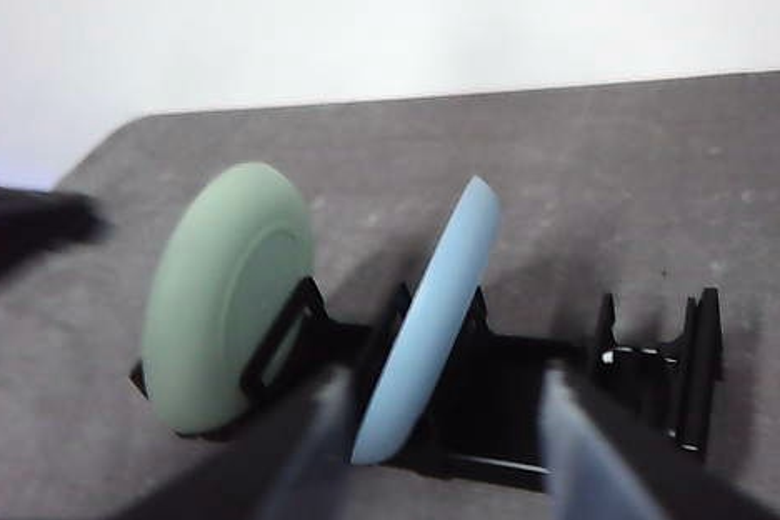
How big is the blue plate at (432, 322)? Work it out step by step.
Physical size ≈ 17.5 cm
Edge pixels: (372, 463), (490, 188)
Size in pixels = sqrt((490 - 372)^2 + (463 - 188)^2) = 299 px
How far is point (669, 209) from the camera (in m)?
0.64
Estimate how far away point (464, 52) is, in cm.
85.8
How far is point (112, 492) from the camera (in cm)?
57.2
